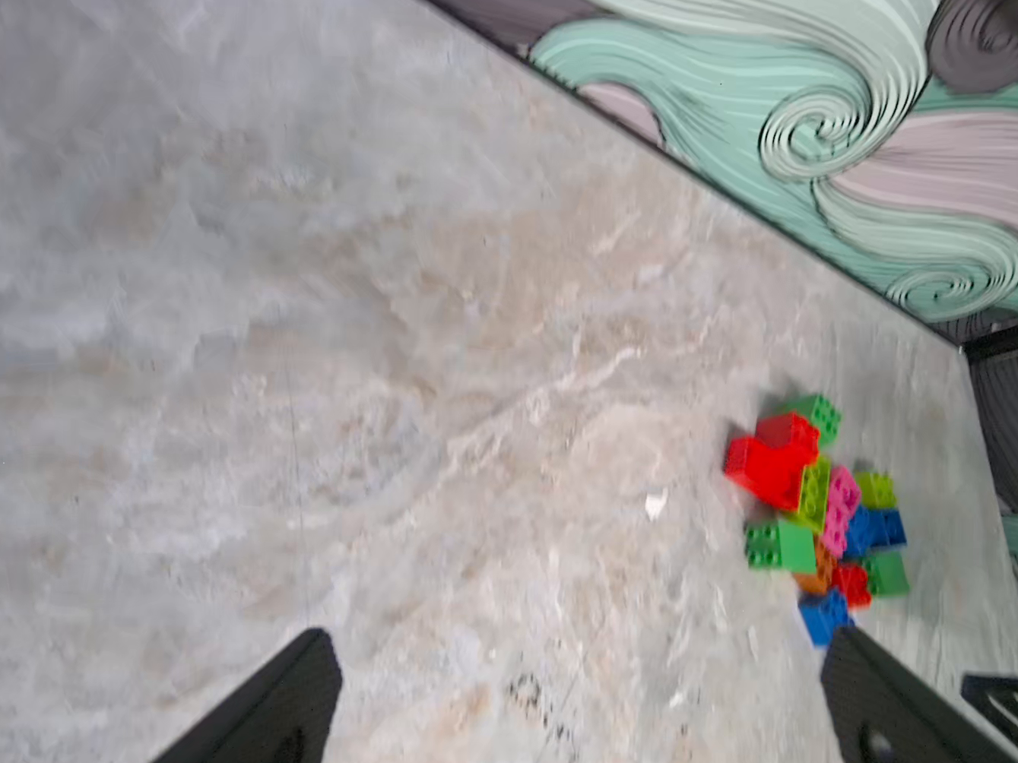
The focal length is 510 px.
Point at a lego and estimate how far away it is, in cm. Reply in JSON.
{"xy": [780, 545], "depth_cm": 38.1}
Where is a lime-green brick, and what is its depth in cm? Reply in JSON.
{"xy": [876, 485], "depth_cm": 49.9}
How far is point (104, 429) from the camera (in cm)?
22.0
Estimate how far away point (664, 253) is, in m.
0.463
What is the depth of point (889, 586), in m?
0.440
